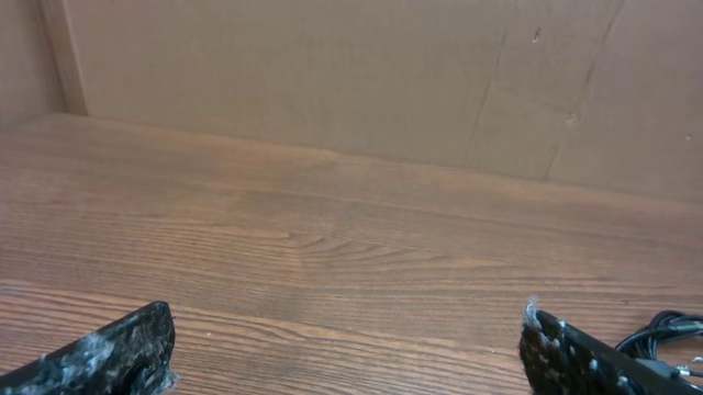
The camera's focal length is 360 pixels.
depth of the brown cardboard wall at pixel (363, 77) ... 0.563 m
shallower of the spot at pixel (560, 267) and the spot at pixel (200, 137) ... the spot at pixel (560, 267)
nearest to cam (the spot at pixel (254, 158)|the spot at pixel (177, 312)) ... the spot at pixel (177, 312)
